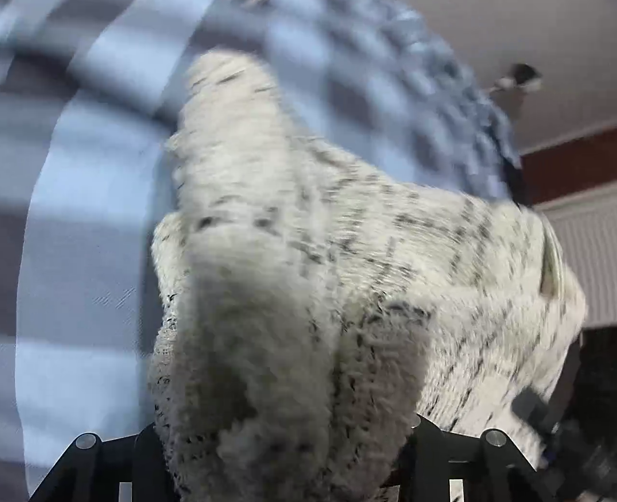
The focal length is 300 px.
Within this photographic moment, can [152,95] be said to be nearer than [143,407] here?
No

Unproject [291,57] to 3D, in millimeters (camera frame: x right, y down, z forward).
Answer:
(-15, -211, 274)

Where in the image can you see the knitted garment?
(334, 288)

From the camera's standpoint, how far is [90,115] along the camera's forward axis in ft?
0.459

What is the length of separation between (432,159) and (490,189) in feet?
1.053

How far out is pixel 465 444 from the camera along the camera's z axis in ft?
0.215

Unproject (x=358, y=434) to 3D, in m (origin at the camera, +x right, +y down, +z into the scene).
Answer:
(0.014, 0.049, 0.068)

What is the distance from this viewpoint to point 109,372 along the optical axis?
126 millimetres

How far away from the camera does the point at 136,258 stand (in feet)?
0.495

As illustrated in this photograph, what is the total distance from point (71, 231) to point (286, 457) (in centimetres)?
15.8

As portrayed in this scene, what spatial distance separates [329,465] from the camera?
2.48 inches

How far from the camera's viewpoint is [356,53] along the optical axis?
372mm

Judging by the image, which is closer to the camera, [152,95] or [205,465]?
[205,465]

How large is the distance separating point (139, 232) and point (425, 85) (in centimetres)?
60.1

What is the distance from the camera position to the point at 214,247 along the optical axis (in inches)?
3.27

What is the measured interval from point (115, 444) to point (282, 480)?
0.172 ft

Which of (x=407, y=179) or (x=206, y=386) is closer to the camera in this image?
(x=206, y=386)

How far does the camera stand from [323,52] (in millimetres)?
317
